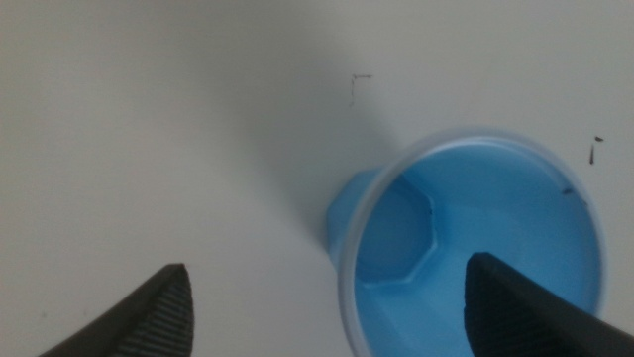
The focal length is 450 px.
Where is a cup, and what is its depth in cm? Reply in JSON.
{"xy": [475, 228], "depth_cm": 16.8}
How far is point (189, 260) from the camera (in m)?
0.165
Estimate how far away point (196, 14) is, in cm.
16.6
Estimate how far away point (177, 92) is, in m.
0.165
